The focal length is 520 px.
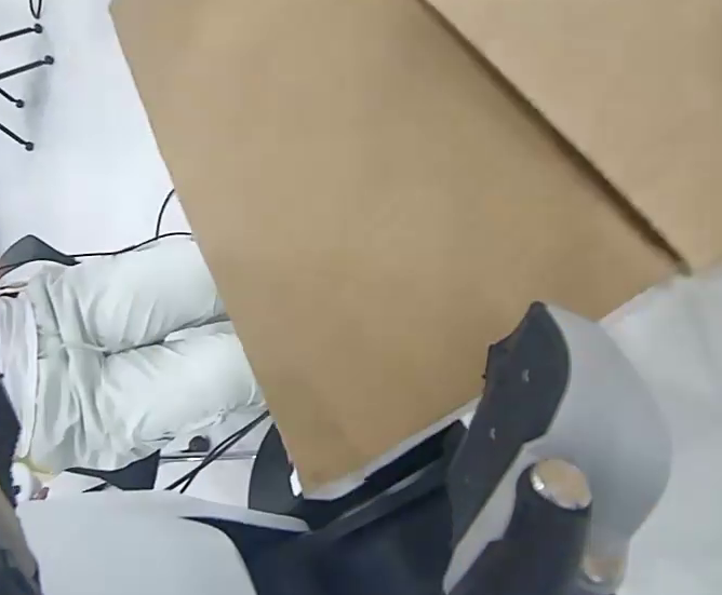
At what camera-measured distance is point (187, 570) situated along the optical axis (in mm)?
292

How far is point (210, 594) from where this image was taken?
0.295 meters

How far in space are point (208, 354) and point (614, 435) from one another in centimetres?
74.9

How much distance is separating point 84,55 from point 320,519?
249.3cm

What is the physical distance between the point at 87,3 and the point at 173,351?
2.290 meters

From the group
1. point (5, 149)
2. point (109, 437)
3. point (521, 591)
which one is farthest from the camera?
point (5, 149)

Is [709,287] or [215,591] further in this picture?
[215,591]

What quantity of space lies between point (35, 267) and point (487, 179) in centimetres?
97.6

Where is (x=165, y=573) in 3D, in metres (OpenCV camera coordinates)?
(-0.115, 0.165, 0.280)

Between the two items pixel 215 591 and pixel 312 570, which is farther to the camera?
pixel 312 570

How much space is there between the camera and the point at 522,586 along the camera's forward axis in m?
0.069

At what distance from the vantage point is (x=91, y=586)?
24.4 cm

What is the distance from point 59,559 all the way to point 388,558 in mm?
446

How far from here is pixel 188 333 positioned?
816 mm

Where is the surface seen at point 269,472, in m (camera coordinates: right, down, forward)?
(-0.152, 0.286, 0.816)

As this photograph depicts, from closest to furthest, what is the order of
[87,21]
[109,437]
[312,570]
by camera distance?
[312,570]
[109,437]
[87,21]

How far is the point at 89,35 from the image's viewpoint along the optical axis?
87.16 inches

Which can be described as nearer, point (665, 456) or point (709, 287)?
point (665, 456)

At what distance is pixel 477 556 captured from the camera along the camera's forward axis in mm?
75

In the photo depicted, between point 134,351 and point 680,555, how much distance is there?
2.564ft

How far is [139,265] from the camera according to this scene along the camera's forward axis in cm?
79.6

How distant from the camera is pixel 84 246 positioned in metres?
2.236

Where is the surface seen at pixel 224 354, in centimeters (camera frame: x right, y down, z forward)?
(-21.6, 8.9, 77.4)
